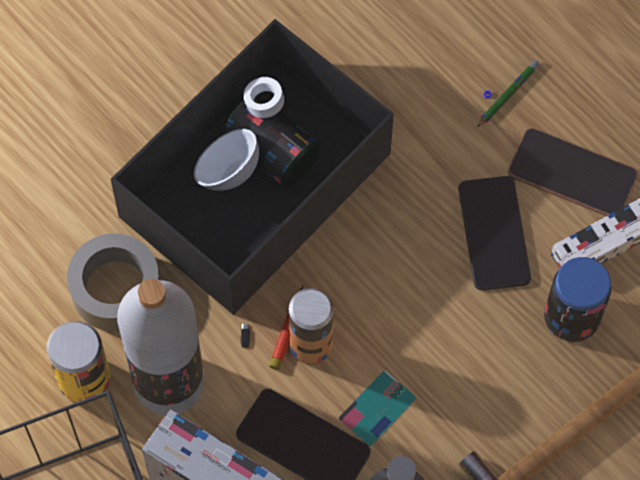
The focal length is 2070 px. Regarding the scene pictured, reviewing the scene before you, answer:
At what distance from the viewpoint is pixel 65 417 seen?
2548mm

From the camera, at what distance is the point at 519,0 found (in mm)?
2773

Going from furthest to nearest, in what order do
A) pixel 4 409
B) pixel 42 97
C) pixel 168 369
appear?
1. pixel 42 97
2. pixel 4 409
3. pixel 168 369

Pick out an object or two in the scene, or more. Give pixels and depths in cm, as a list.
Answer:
- jar [577, 299]: 247.9 cm
- pen [509, 92]: 270.8 cm

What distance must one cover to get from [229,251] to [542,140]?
0.432 m

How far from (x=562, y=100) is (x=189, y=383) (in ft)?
2.098

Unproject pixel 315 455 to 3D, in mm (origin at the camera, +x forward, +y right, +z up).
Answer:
(2522, -5, -262)

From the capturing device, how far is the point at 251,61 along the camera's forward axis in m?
2.647

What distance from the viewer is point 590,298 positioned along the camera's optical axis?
2480 millimetres

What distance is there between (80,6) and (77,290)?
42.8 centimetres

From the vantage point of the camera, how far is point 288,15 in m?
2.763

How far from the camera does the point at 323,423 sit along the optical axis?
253.8cm

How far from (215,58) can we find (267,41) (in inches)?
4.61

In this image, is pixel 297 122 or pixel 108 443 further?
pixel 297 122

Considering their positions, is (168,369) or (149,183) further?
(149,183)

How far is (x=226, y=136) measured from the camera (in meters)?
2.628

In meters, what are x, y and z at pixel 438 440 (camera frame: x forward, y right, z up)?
(2.538, 0.145, -0.246)

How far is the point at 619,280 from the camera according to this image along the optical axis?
8.595 feet
